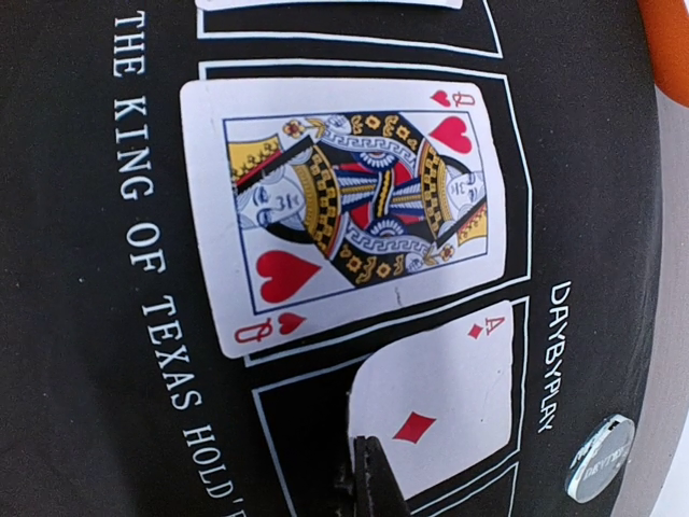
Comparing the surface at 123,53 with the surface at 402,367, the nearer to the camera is the surface at 123,53.
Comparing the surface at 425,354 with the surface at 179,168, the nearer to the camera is the surface at 179,168.
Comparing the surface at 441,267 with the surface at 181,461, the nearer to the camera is the surface at 181,461.
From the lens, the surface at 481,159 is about 10.1 centimeters away.
